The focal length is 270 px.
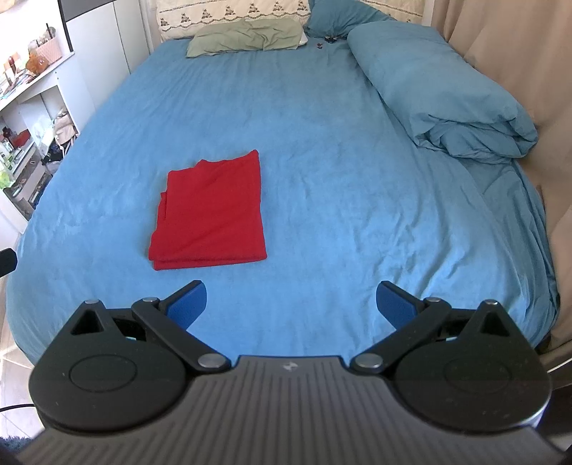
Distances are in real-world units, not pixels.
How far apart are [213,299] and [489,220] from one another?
723mm

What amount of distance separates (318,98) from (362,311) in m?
0.72

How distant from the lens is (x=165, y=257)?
0.52 meters

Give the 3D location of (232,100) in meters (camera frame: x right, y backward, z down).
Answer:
(-0.211, -0.848, -0.470)

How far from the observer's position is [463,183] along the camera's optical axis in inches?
25.97

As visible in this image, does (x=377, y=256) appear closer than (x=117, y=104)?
Yes

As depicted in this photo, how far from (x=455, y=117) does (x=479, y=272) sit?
0.46 m

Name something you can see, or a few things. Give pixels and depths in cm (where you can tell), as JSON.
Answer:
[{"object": "beige curtain", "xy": [500, 54]}, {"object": "rolled blue duvet", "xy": [439, 93], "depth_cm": 64.0}]

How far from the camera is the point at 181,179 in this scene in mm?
637

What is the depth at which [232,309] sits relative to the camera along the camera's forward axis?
0.48m

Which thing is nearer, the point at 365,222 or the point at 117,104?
the point at 365,222

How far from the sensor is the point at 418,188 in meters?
0.64

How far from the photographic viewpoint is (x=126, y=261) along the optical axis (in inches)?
20.31

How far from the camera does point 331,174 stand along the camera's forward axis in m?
0.67

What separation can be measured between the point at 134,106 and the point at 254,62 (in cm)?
54.9

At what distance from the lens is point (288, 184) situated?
0.65m

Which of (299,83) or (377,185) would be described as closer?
(377,185)

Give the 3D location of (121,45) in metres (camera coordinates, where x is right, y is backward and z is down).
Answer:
(-1.116, -1.145, -1.226)
